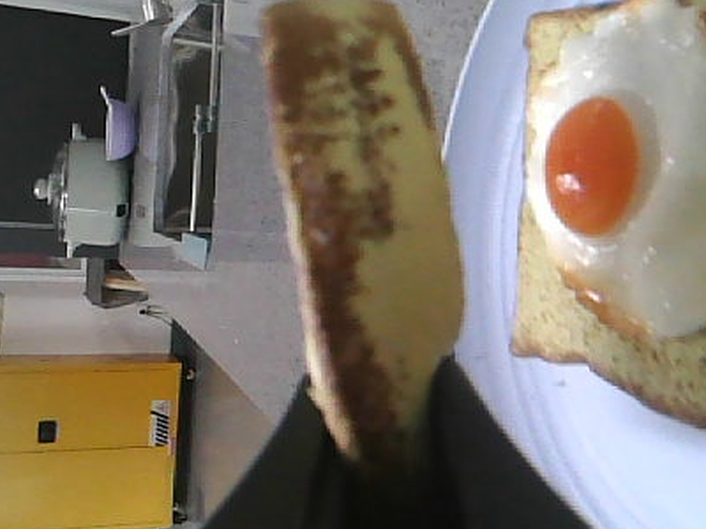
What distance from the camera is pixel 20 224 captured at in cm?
195.4

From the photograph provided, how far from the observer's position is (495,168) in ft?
1.066

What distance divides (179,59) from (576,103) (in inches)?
43.25

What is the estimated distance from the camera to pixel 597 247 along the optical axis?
0.231 m

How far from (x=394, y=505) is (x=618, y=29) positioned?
0.171 meters

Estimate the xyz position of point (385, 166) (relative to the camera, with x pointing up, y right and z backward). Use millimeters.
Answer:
(11, 4, -97)

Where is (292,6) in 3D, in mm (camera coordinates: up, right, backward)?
(32, -8, -105)

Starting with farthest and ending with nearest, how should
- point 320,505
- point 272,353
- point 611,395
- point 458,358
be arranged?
point 272,353
point 458,358
point 611,395
point 320,505

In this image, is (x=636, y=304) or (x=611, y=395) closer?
(x=636, y=304)

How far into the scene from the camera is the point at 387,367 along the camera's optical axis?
9.8 cm

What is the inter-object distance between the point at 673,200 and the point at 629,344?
0.158 feet

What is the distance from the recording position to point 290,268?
2.160 feet

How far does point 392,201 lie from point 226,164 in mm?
828

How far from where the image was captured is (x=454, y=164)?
0.332 meters

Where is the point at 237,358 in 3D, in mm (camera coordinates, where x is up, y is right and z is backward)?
(-87, -107, -816)

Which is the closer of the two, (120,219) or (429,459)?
(429,459)

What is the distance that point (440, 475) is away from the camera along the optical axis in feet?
0.299

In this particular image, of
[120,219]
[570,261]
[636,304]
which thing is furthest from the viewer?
[120,219]

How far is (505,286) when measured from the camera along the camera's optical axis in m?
0.323

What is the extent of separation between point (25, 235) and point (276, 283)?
1.451 metres

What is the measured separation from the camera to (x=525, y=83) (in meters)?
0.304

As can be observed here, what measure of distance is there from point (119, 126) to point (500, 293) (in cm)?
160.5

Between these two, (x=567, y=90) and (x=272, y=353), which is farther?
(x=272, y=353)
